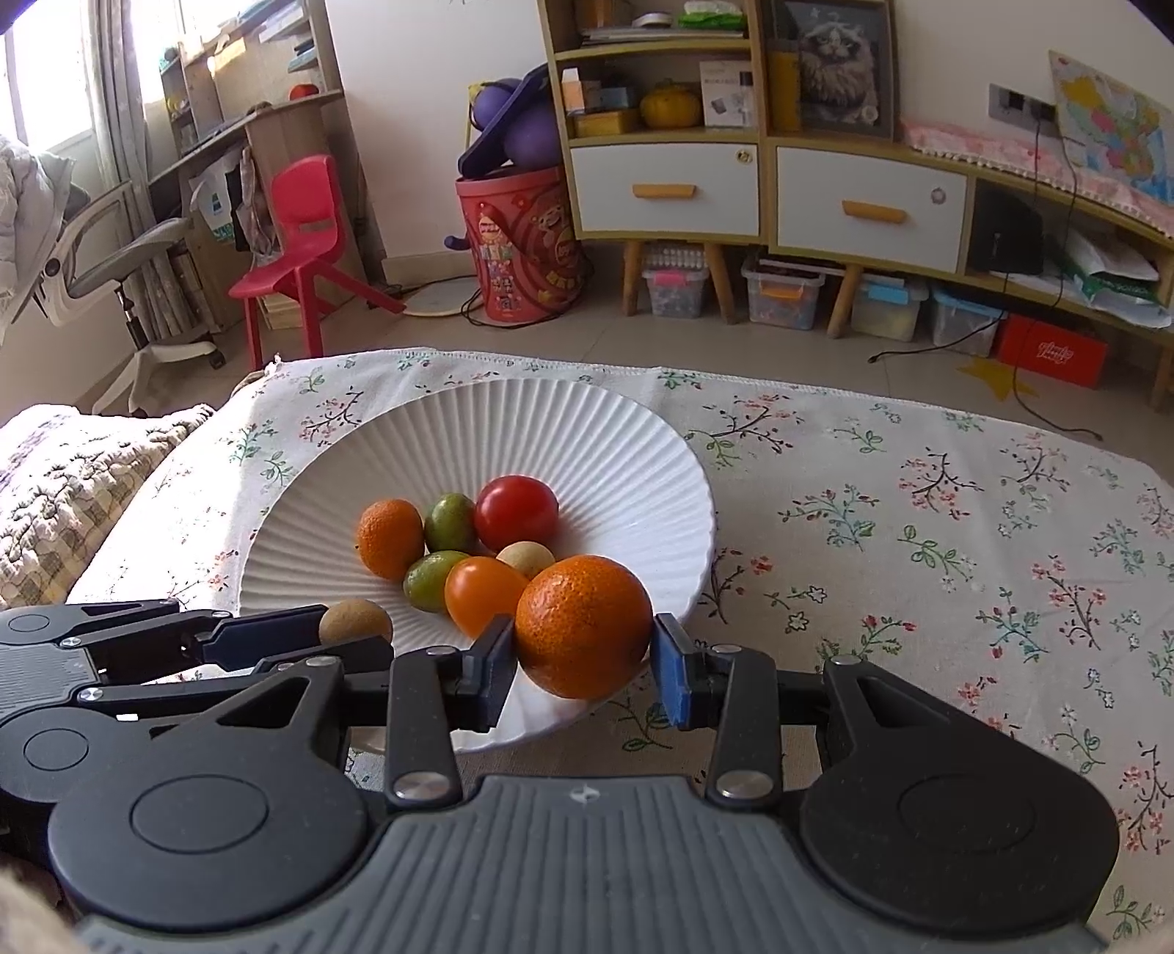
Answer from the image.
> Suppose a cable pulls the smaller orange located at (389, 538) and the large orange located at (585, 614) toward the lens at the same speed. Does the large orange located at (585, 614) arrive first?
yes
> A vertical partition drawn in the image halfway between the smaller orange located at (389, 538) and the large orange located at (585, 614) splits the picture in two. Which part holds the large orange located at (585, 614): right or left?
right
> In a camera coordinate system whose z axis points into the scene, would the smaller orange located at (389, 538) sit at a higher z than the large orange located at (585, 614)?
yes
